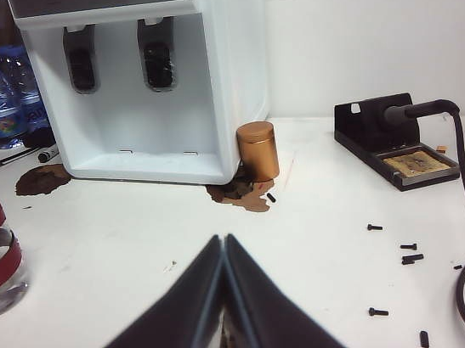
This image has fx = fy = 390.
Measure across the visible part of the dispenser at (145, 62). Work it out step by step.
Actual size ~ 33.1 cm
Endpoints: (31, 62), (266, 62)
Size in the image = 266 - 31 = 235 px
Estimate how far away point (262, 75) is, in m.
0.605
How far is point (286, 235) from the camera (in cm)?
38.5
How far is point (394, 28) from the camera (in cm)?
57.0
